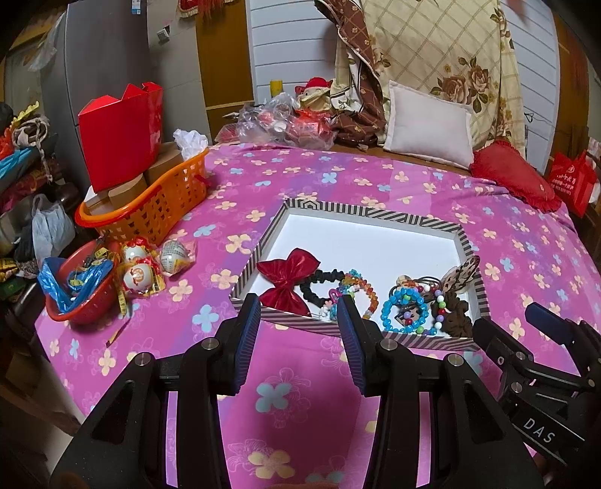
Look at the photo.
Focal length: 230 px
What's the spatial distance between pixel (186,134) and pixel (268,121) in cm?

47.9 cm

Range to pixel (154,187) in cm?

33.4 cm

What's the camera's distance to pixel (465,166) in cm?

70.7 cm

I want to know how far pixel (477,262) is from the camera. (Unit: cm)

23.8 cm

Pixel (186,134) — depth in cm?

45.7 cm

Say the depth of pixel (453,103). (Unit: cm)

73.1 cm

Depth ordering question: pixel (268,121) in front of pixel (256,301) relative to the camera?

No

